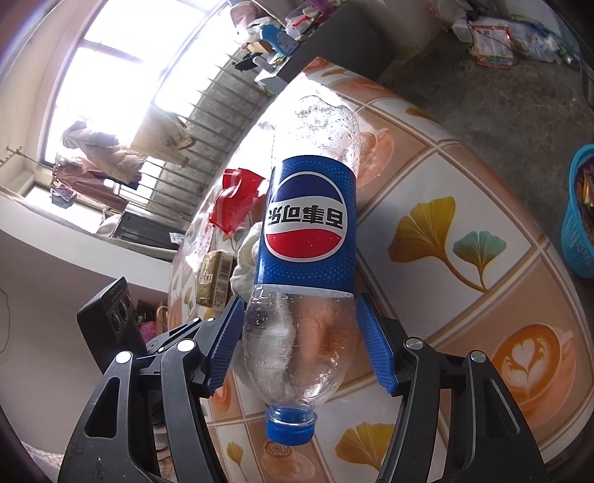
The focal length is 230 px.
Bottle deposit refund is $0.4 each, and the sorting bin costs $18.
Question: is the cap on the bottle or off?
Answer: on the bottle

Question: Under 8.6cm from the camera, the empty Pepsi bottle near [310, 237]? Format: JSON
Answer: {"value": false}

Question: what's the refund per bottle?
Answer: The refund is $0.4 per bottle.

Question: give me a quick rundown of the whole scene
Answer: A clear plastic bottle with a blue Pepsi-style label sits between two black gripper fingers with blue pads, over a table covered in a tile, ginkgo leaf and coffee cup print. A crumpled red wrapper and a small brownish-gold package are on the table beyond it. Behind are a barred window with clothes hanging by it, a cluttered grey surface and part of a blue basket on the right.

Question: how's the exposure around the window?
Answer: The window is blown out to white by bright daylight.

